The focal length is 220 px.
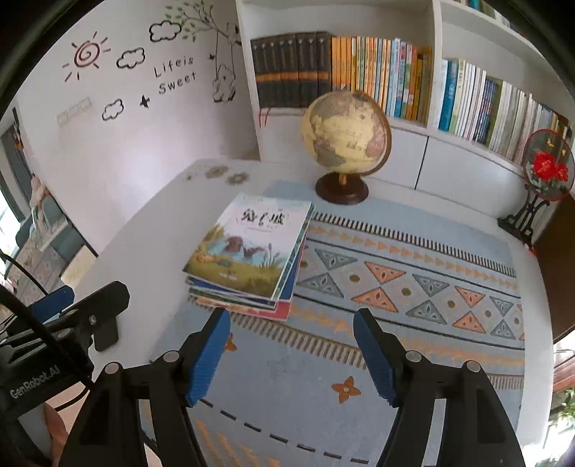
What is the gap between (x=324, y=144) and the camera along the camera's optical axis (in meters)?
0.38

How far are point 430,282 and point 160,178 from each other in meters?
1.76

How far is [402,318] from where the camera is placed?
322 millimetres

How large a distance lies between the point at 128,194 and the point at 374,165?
1528mm

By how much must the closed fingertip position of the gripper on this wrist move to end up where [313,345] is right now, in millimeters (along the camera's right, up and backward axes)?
(34, -102, -184)

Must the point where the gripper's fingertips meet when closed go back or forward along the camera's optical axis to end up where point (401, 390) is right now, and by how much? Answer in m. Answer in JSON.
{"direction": "back", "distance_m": 0.068}

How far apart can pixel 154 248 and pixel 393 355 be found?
0.56 meters

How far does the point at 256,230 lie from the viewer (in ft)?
1.30

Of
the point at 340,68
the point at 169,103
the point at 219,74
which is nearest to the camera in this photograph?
the point at 340,68

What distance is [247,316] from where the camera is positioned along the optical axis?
352mm

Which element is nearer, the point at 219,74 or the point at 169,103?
the point at 169,103

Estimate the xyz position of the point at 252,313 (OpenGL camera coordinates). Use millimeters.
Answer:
(-60, -96, -344)

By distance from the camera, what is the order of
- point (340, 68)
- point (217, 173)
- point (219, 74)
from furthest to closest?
point (219, 74) > point (217, 173) > point (340, 68)

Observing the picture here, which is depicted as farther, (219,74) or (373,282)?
(219,74)

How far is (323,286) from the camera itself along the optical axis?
1.240 feet

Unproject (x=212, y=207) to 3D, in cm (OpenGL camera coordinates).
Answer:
(-20.7, 12.4, -55.9)

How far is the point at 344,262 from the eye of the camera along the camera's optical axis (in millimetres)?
406

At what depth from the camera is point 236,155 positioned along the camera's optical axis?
7.137 ft

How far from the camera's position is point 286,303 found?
0.34 meters

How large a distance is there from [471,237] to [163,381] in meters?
0.61

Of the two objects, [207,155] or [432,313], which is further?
[207,155]

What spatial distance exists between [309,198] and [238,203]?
0.601ft

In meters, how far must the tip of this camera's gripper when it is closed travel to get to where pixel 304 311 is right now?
0.23

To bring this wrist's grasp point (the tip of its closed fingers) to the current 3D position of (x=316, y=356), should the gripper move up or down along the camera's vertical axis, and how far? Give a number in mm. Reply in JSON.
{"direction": "down", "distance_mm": 115}

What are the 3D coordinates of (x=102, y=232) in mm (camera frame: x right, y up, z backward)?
(-1247, 139, -1077)

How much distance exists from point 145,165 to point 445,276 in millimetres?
1744

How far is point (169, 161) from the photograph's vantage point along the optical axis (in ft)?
4.70
